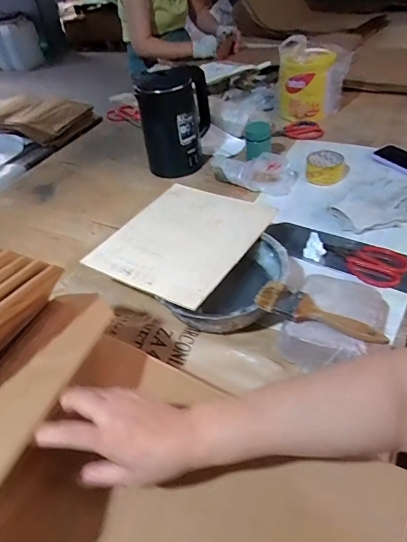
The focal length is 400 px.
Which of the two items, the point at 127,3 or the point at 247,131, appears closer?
the point at 247,131

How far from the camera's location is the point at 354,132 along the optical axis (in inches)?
45.21

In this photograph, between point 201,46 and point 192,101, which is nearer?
point 192,101

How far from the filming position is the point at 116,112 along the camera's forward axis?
1.509 m

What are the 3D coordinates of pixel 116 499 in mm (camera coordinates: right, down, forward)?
(-87, 227, 400)

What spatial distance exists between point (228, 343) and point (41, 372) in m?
0.299

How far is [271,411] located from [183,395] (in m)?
0.161

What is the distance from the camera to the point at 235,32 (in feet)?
6.786

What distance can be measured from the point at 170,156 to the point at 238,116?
0.277m

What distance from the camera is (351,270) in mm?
714

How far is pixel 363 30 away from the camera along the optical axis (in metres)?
1.639

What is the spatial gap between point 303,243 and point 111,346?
0.429m

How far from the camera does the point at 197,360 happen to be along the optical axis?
0.607 meters

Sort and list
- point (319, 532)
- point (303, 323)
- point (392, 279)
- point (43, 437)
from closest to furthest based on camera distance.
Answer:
point (43, 437) < point (319, 532) < point (303, 323) < point (392, 279)

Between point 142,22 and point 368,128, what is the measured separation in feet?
4.262

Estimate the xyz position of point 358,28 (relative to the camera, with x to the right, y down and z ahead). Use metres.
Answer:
(0.629, -0.989, 1.643)

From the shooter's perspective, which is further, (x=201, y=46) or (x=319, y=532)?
(x=201, y=46)

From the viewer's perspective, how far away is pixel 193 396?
0.497m

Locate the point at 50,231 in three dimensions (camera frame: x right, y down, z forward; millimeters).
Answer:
(-352, -91, 931)

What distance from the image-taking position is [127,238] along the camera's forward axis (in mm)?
714

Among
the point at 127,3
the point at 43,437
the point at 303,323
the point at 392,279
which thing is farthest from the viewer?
the point at 127,3

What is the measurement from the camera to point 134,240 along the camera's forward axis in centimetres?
70.9
